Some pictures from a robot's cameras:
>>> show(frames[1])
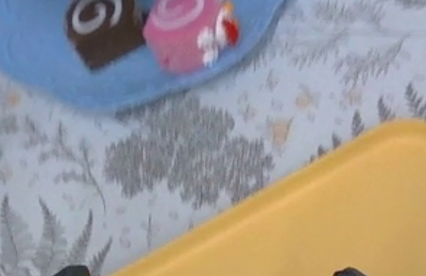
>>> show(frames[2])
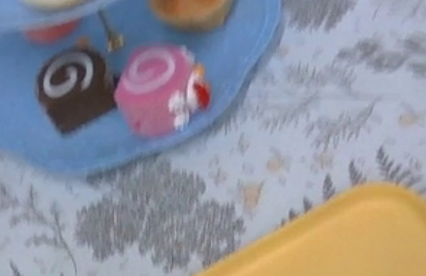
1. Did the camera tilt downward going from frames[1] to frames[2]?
no
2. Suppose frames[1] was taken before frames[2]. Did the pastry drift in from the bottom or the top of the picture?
the top
